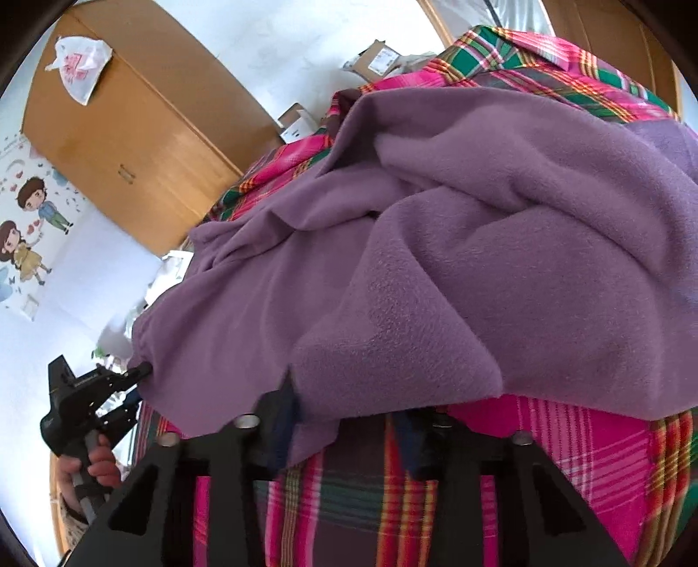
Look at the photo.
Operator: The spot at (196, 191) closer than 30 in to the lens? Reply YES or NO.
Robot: NO.
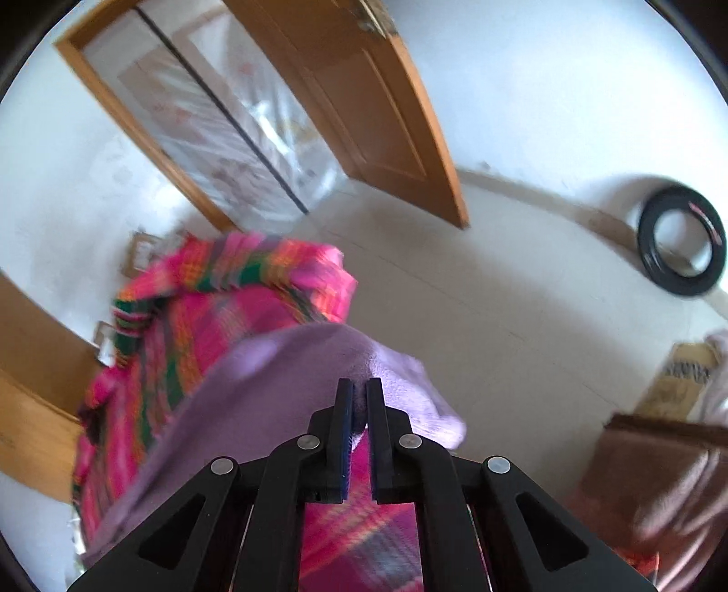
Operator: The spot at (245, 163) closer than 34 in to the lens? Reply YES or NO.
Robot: NO.
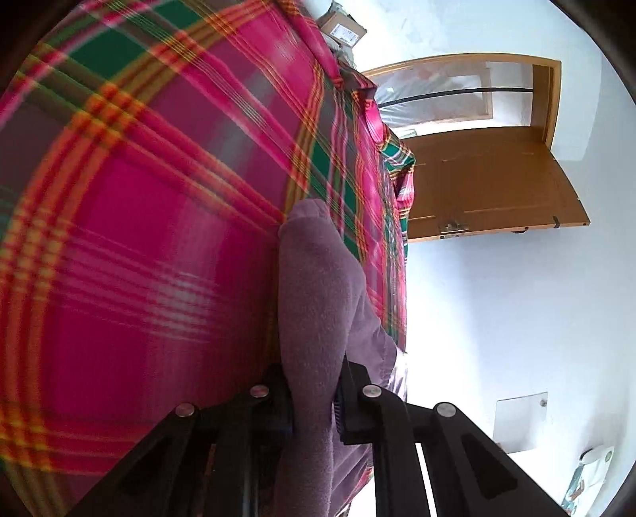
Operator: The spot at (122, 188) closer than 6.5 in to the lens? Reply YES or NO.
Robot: YES.
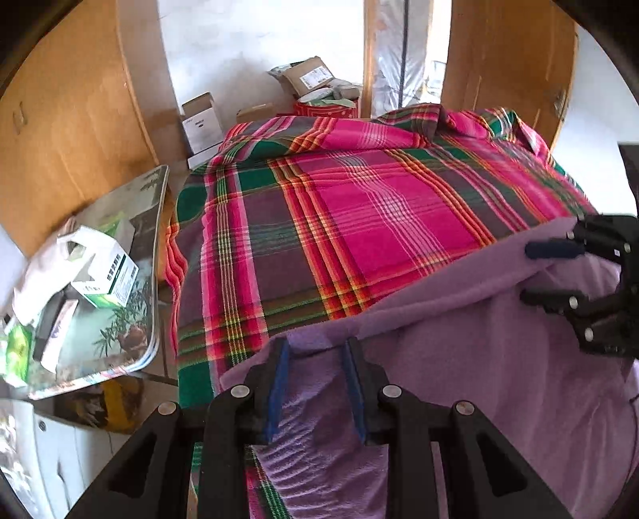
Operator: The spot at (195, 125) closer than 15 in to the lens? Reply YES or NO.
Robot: NO.
